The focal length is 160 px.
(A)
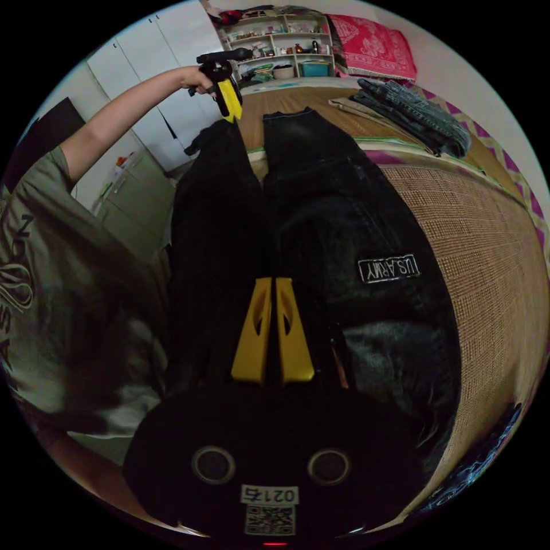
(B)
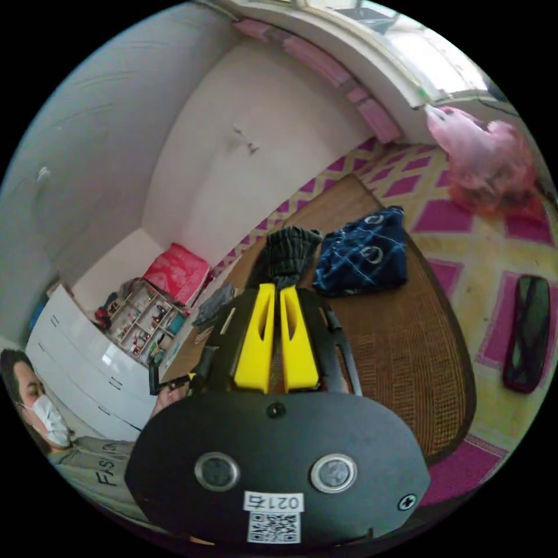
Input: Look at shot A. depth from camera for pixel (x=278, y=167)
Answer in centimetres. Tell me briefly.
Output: The z-distance from the camera to pixel (x=278, y=167) is 28.1 centimetres.
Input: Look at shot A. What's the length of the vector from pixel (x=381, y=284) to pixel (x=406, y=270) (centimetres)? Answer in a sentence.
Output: Taking depth into account, pixel (x=381, y=284) and pixel (x=406, y=270) are 4.6 centimetres apart.
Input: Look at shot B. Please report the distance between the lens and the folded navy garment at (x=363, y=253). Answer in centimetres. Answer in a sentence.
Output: Seen from the camera, the folded navy garment at (x=363, y=253) lies at a depth of 40.0 centimetres.
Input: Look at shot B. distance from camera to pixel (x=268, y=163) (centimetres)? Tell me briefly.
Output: The depth of pixel (x=268, y=163) is 160.8 centimetres.
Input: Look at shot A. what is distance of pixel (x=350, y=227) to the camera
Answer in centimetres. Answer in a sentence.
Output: Seen from the camera, pixel (x=350, y=227) lies at a depth of 20.9 centimetres.
